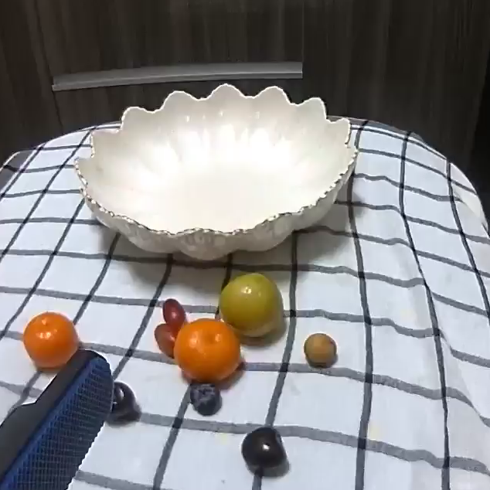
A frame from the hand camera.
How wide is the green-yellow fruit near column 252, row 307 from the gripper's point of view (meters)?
about 0.046 m
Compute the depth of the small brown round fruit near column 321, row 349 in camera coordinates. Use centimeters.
about 32.5 cm
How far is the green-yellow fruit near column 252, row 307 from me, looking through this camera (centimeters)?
about 33.1 cm
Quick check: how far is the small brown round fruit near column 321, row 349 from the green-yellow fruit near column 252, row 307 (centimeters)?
about 5.7 cm
